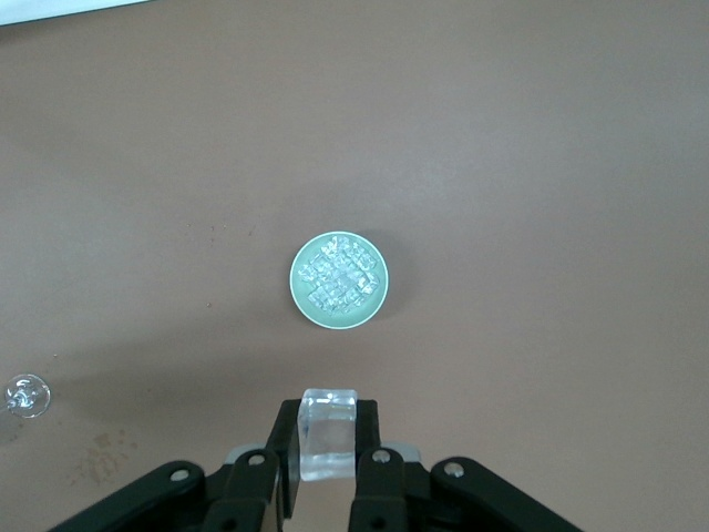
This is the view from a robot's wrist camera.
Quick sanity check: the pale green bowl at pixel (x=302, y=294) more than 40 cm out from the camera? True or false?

true

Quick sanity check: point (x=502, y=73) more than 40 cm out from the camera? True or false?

true

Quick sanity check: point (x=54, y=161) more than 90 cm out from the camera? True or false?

false

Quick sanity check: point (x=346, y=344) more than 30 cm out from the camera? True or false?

true

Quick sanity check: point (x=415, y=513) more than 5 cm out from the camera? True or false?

true

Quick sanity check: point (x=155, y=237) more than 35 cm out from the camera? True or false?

true

